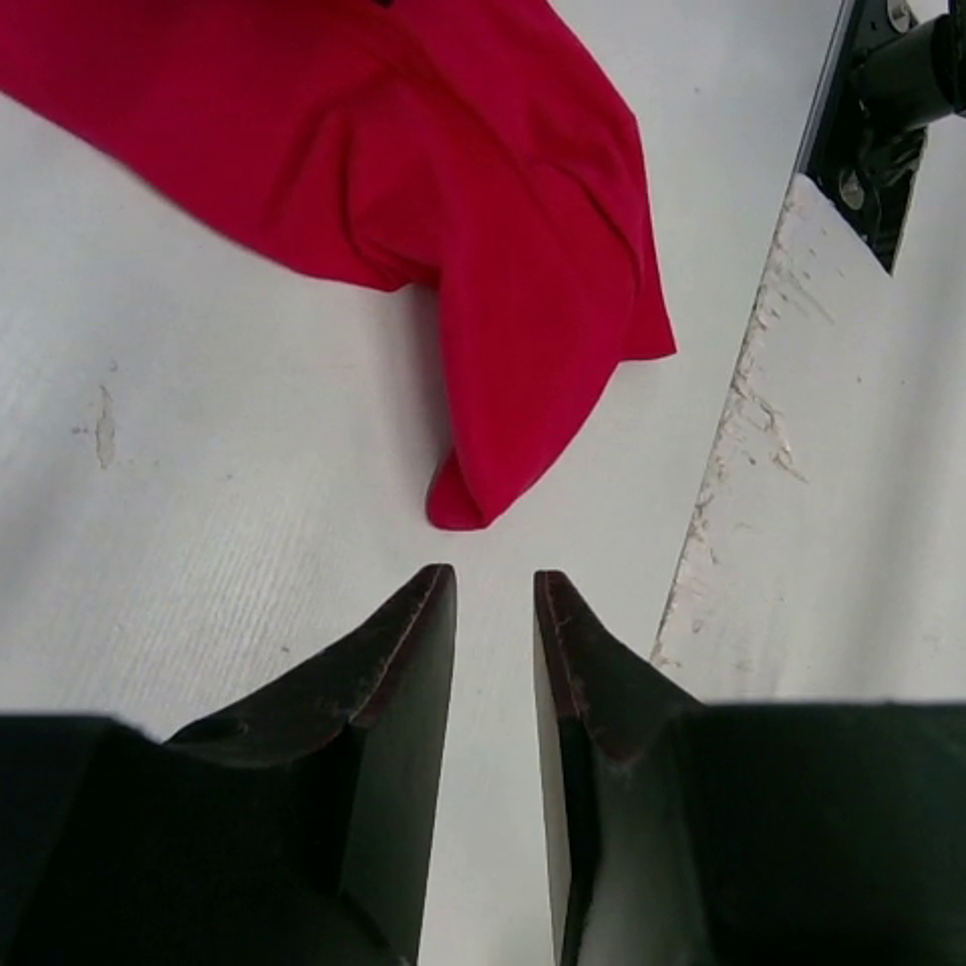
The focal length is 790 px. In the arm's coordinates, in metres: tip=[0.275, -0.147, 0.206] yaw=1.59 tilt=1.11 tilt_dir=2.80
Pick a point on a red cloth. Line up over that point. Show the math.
Red cloth: at (431, 141)
Going straight down, the gripper lands at: (227, 581)
Error right in the image ~ 0.070 m
Error up in the image ~ 0.190 m
Image right, in the arm's axes = (cos(yaw), sin(yaw)) = (cos(1.59), sin(1.59)) = (-0.019, 1.000)
Image up, in the arm's axes = (-sin(yaw), cos(yaw)) = (-1.000, -0.019)
Move = error right * image right + error up * image up = 0.070 * (-0.019, 1.000) + 0.190 * (-1.000, -0.019) = (-0.191, 0.066) m
New position = tip + move = (0.275, -0.147) + (-0.191, 0.066) = (0.084, -0.081) m
Length of the move = sqrt((-0.191)**2 + 0.066**2) = 0.202 m
Already lined up (within 0.02 m)? 0.202 >= 0.02, so no
